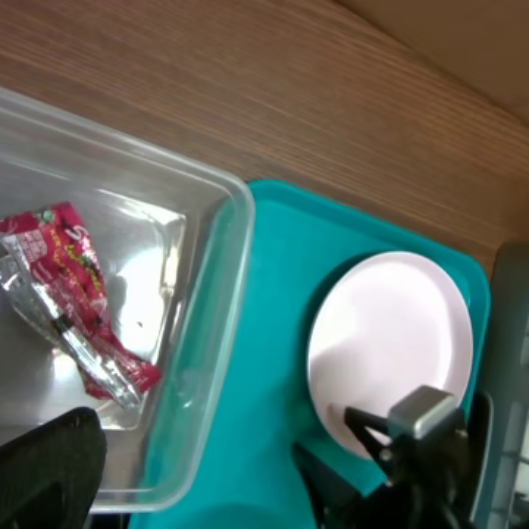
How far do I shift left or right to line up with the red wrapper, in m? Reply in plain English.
About 0.173 m to the left, I think.

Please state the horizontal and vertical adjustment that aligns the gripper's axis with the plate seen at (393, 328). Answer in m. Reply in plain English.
It's 0.057 m to the right and 0.184 m down in the gripper's frame.

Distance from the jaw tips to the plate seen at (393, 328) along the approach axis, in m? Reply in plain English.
0.316 m ahead.

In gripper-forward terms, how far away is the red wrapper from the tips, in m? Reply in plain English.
0.191 m ahead.

